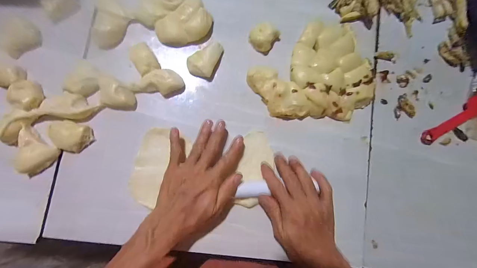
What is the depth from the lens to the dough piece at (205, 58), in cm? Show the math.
Edge pixels: (214, 41), (197, 77)
Real size across the view ≈ 6.5 cm
Apparent size = sqrt((214 - 197)^2 + (77 - 41)^2) = 40 px
Focal length ≈ 210 px
Depth = focal length * real size / apparent size = 210 * 6.5 / 40 = 34.1 cm
